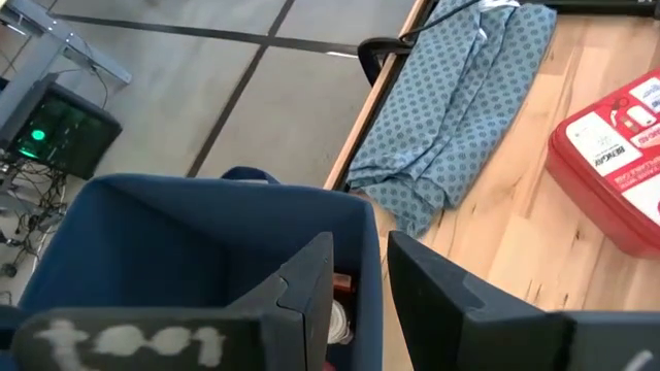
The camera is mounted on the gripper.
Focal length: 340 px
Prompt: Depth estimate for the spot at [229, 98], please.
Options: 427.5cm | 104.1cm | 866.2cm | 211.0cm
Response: 211.0cm

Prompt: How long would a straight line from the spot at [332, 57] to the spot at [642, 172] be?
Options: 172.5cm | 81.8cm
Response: 172.5cm

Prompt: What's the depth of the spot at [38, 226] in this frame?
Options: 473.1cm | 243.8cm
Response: 243.8cm

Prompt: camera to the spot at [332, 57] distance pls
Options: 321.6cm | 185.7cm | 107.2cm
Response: 185.7cm

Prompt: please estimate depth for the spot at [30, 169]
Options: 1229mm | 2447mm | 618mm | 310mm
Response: 2447mm

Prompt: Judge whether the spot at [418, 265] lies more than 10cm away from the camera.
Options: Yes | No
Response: No

